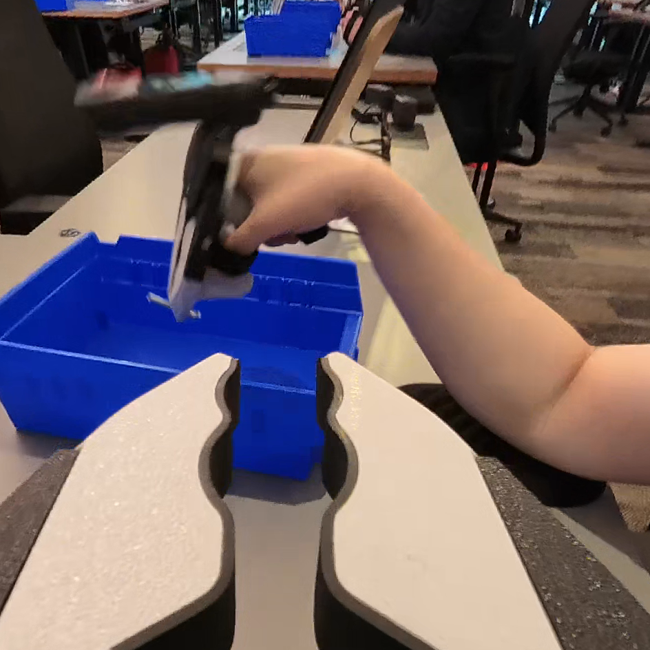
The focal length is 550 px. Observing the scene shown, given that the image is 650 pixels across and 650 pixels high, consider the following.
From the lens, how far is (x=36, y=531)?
73 millimetres

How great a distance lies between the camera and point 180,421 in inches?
3.91

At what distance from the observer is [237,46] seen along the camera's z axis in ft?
7.099

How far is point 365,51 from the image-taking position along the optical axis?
2.551 ft

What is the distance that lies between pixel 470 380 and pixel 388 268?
10.7 cm

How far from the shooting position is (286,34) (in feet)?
6.447

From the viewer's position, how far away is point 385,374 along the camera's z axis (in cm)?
57.3

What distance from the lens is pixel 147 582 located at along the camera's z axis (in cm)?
6.6

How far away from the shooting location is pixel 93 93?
1.181 ft

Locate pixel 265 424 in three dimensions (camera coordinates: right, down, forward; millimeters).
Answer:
(-44, 76, 399)

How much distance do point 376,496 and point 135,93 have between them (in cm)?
34.8

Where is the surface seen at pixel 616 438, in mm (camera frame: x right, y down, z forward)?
(201, 83, 394)

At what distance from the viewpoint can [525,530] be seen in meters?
0.080

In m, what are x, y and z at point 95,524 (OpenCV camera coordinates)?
(-0.033, 0.029, 0.075)
